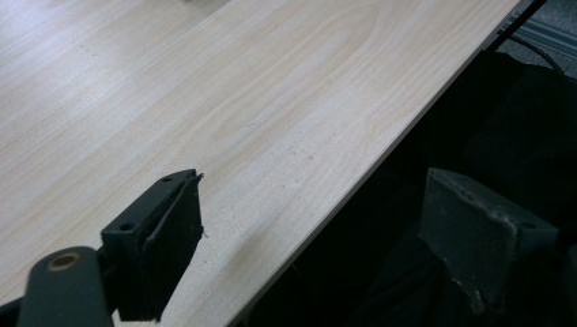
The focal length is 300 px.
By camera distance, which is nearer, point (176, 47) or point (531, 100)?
point (176, 47)

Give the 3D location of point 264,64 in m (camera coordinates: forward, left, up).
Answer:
(0.163, 0.013, 0.055)

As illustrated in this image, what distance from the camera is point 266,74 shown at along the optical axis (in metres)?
0.160

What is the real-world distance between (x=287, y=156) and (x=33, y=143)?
137mm

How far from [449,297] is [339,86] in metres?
0.147

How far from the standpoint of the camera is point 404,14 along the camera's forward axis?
0.169m

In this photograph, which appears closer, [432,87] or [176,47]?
[432,87]

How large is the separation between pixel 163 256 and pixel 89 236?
0.278 ft

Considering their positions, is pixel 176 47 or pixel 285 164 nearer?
pixel 285 164

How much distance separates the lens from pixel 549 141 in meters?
0.200

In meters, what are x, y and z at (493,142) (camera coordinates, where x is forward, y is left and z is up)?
(0.212, -0.148, 0.015)

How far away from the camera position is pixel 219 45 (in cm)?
17.3

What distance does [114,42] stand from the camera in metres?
0.184

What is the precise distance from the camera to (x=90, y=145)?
0.151 metres

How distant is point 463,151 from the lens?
21.8 centimetres

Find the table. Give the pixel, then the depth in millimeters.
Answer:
(203, 102), 156 millimeters

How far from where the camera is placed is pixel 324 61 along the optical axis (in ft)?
0.524

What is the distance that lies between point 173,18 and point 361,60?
0.405 ft
